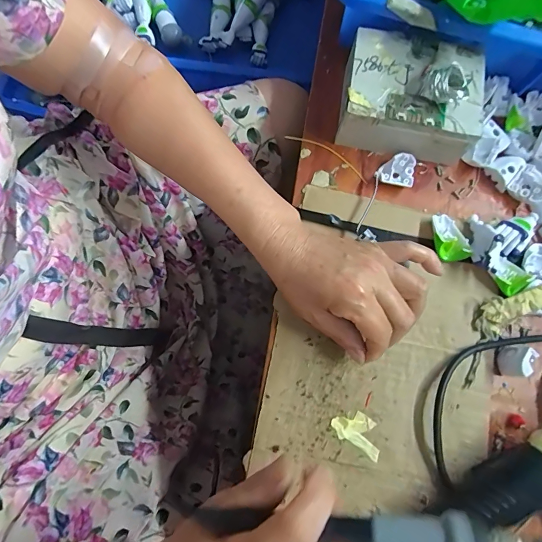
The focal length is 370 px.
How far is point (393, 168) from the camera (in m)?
0.350
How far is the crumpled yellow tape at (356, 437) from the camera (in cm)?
30.7
